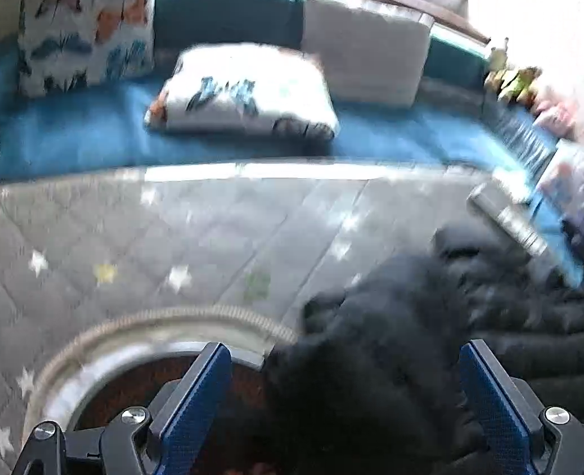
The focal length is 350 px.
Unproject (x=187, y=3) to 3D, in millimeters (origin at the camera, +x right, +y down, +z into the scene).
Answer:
(-472, -958, 1136)

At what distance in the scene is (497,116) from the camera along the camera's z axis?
1.653 metres

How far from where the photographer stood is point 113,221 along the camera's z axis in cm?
35.5

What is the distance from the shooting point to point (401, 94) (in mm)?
1515

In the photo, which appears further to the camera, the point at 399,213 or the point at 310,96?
the point at 310,96

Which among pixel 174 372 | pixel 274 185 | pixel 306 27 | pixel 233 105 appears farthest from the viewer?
pixel 306 27

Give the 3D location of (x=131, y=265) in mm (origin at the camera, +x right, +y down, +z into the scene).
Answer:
(-163, 26, 320)

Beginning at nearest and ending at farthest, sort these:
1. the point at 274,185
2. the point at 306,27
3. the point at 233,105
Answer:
the point at 274,185 → the point at 233,105 → the point at 306,27

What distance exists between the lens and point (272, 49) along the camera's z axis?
1.277 meters

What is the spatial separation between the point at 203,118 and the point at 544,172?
5.090 feet

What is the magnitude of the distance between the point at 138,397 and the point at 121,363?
3.6 cm

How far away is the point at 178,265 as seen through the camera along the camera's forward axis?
1.056ft

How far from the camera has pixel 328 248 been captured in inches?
14.41

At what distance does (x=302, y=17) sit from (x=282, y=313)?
1381mm

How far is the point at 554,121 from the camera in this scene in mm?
1343

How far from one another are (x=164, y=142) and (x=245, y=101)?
0.872ft

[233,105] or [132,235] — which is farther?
[233,105]

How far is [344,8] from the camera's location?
1.234 m

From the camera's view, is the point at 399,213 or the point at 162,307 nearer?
the point at 162,307

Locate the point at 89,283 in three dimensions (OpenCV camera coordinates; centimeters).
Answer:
(-21.3, 4.5, 31.1)

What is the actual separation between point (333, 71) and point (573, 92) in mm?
1369

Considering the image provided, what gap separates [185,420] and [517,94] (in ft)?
7.082

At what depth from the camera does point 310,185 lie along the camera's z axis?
434 mm
